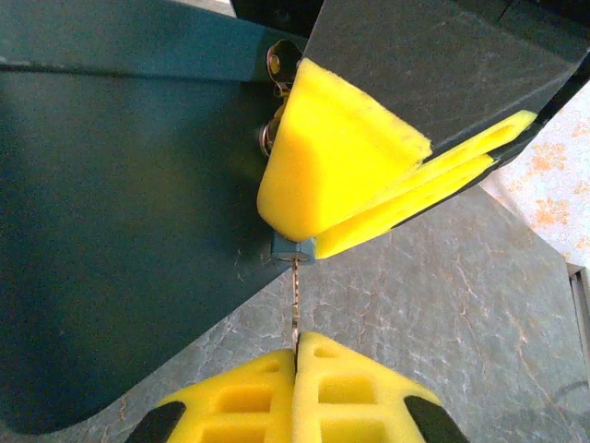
Question: So how far is the metal hasp @ <277, 64> from pixel <80, 124>? Reply in plain English.
Answer: My estimate is 0.060 m.

Question: Work out how far the metal hasp @ <277, 64> is from the camera's viewpoint. Reply in plain English.
Answer: Roughly 0.101 m.

Question: How far into the scene is the padlock @ <292, 250>, counting from the camera? Reply in plain English.
Answer: Roughly 0.090 m.

Question: Please tell me whether pixel <431, 347> or pixel <261, 135> is farther from the camera. Reply in plain English.
Answer: Pixel <431, 347>.

Question: Range to pixel <156, 127>? Reply in plain English.
Answer: That's 0.073 m.

Question: camera to pixel <80, 124> distance pls
Reply in plain English.
Answer: About 0.059 m from the camera.

